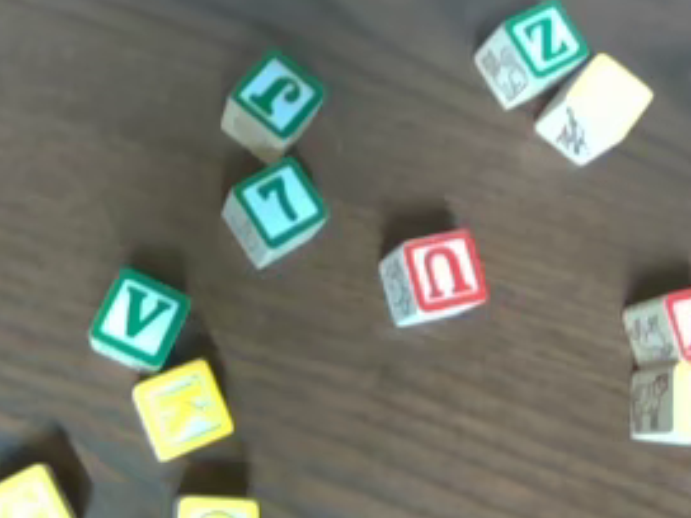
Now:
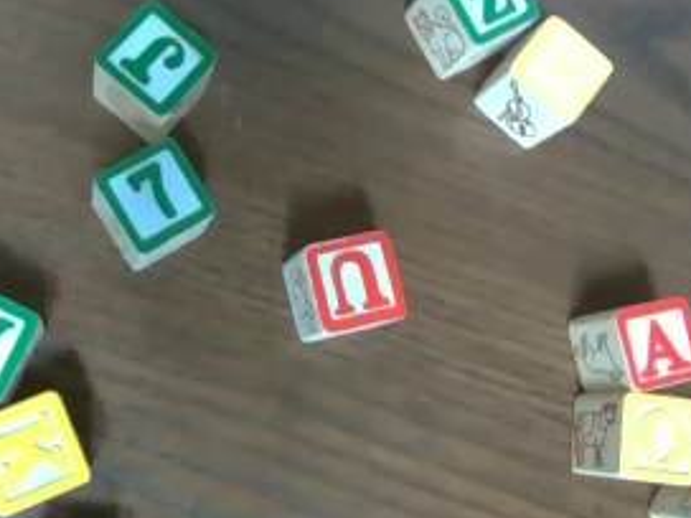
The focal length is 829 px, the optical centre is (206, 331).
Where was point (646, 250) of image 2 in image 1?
[688, 249]
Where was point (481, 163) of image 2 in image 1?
[542, 178]
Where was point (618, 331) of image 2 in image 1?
[667, 312]
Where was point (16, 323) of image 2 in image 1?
[172, 305]
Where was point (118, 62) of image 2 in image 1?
[247, 97]
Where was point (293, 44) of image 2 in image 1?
[381, 83]
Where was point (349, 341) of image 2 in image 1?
[436, 326]
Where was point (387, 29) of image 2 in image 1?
[458, 69]
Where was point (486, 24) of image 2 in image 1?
[544, 62]
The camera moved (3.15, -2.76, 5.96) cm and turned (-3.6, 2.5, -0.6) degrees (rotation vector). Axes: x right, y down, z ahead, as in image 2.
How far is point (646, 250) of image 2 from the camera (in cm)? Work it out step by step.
Match in image 1: (688, 249)
Lens distortion: small
Corrected for the turn = (688, 249) rotated by (3.6, -2.5, 0.6) degrees = (645, 203)
Shift in y = 203 - 250 = -47 px
Pixels from centre = 203 - 331 = -128 px
Depth = (focal length × move down - pixels from centre × move ahead) / shift = (829 × (-2.76) - (-128) × 5.96) / (-47) = (-2288.04 - (-762.88)) / (-47) = -1525.16 / (-47) = 32.5 cm
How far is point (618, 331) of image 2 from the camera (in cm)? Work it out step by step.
Match in image 1: (667, 312)
Lens distortion: small
Corrected for the turn = (667, 312) rotated by (3.6, -2.5, 0.6) degrees = (623, 265)
Shift in y = 265 - 331 = -66 px
Pixels from centre = 265 - 331 = -66 px
Depth = (focal length × move down - pixels from centre × move ahead) / shift = (829 × (-2.76) - (-66) × 5.96) / (-66) = (-2288.04 - (-393.36)) / (-66) = -1894.68 / (-66) = 28.7 cm
